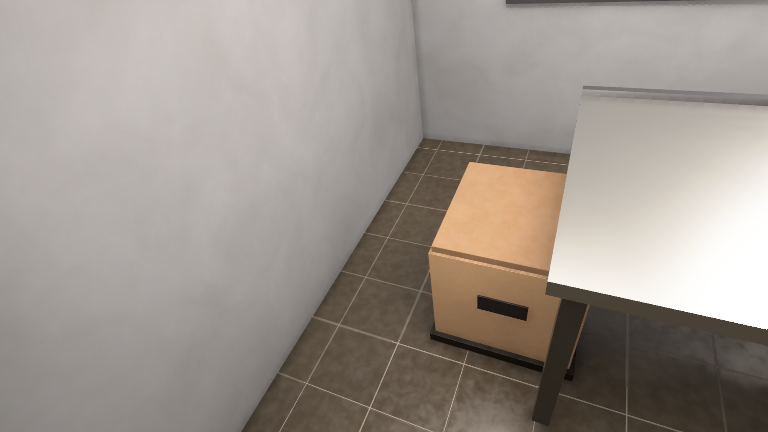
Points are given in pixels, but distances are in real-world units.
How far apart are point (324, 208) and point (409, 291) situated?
22.99 inches

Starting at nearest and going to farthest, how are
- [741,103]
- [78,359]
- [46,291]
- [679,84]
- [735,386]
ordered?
[46,291] < [78,359] < [741,103] < [735,386] < [679,84]

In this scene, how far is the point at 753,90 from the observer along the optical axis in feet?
6.78

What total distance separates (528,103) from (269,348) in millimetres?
2039

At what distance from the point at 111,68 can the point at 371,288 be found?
145.1cm

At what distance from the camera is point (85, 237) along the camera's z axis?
0.97 m

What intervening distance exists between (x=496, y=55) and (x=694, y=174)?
155.7 cm

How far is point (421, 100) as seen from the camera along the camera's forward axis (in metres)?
2.86

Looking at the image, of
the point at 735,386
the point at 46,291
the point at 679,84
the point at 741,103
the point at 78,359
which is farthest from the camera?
the point at 679,84

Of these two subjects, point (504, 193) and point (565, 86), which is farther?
point (565, 86)

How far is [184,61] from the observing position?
1.13 metres

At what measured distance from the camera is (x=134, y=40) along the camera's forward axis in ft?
3.26

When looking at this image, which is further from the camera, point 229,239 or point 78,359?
point 229,239

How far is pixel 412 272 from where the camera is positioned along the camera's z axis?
6.992 ft

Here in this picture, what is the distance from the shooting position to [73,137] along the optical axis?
2.977ft

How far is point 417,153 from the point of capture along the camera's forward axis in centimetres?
292.4

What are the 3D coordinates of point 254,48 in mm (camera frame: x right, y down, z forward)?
(-424, -548, 1355)

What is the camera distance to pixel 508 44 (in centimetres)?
238.5

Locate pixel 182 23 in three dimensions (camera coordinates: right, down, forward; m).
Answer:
(-0.536, -0.512, 1.101)

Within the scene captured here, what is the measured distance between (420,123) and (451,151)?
0.30 m

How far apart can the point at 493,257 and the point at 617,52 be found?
1557mm

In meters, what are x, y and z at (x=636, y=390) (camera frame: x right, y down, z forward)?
(0.951, 0.657, 1.560)

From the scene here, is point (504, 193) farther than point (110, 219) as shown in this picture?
Yes
